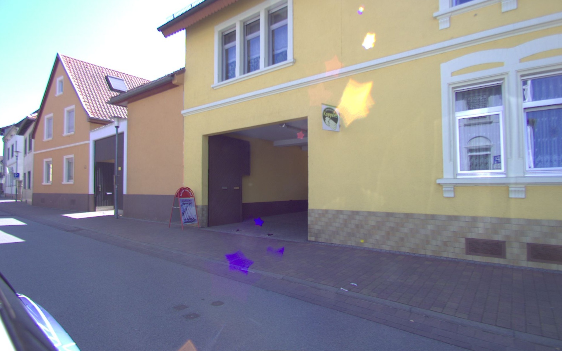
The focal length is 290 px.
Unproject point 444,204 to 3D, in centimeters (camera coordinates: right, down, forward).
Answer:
(335, 58, 584)

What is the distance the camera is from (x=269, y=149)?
14184mm

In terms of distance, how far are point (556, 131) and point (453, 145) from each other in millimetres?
1662

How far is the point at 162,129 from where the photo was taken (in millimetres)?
11927

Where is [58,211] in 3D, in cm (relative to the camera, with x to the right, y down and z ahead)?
(-1303, 214, 1740)

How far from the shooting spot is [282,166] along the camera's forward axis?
588 inches

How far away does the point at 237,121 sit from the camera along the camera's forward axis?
30.7ft

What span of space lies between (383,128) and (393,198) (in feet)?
5.08

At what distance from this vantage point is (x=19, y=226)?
35.4ft

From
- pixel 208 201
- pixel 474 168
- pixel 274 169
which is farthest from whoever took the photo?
pixel 274 169

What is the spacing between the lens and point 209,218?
1067cm

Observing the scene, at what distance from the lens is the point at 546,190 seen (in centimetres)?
496

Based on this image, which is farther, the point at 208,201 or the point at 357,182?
the point at 208,201

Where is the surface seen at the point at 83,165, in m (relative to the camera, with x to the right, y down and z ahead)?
(-11.48, -0.49, 17.41)

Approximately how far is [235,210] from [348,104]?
6.50 meters

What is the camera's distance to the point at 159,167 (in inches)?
473

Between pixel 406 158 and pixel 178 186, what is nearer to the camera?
pixel 406 158

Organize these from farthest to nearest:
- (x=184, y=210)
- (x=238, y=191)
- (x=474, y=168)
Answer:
(x=238, y=191)
(x=184, y=210)
(x=474, y=168)

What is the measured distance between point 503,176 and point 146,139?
40.4ft

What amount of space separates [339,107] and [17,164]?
132 ft

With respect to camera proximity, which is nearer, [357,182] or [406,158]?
[406,158]

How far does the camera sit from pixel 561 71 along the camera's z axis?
5.38 m

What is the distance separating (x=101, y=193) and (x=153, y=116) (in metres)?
7.68
